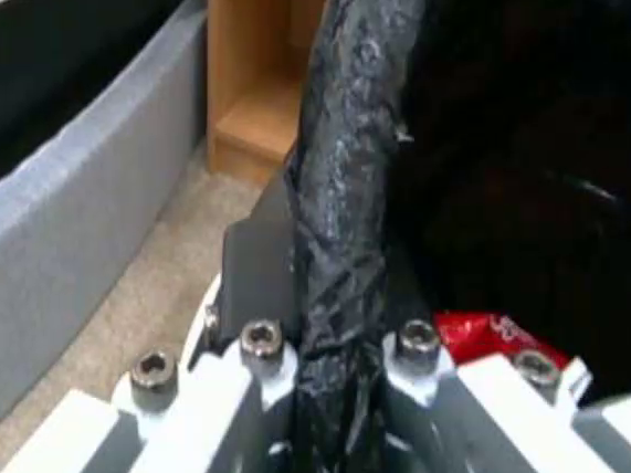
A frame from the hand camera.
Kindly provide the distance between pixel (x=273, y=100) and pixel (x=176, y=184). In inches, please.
8.2 inches
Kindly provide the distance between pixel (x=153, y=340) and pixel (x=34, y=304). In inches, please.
6.2 inches
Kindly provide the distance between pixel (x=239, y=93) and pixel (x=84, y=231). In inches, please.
14.9 inches
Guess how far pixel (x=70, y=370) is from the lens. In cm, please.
62.1 centimeters
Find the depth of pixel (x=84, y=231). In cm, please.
60.4 centimeters
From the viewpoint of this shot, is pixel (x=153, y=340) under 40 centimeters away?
no
